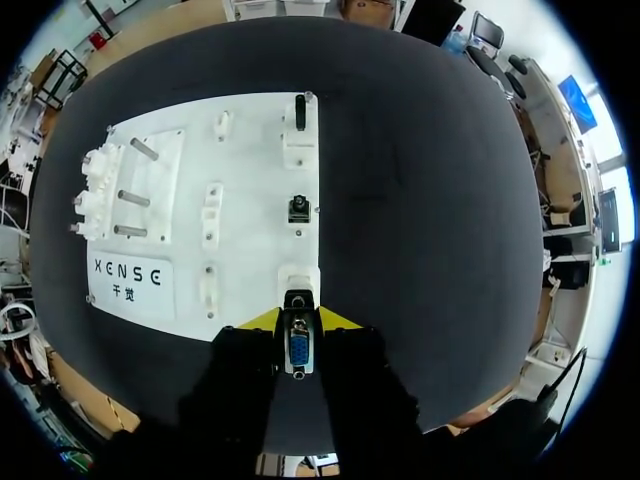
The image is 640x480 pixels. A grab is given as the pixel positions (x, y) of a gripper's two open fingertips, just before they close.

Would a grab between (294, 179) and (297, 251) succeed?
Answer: Yes

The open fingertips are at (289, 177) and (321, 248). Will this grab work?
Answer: Yes

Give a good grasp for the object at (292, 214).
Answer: [[275, 214], [322, 214]]

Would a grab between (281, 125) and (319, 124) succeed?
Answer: Yes

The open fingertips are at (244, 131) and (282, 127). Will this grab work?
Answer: No

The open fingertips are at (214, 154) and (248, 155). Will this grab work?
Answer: No

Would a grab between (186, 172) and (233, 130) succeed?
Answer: No

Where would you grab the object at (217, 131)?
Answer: [[208, 126], [240, 125]]

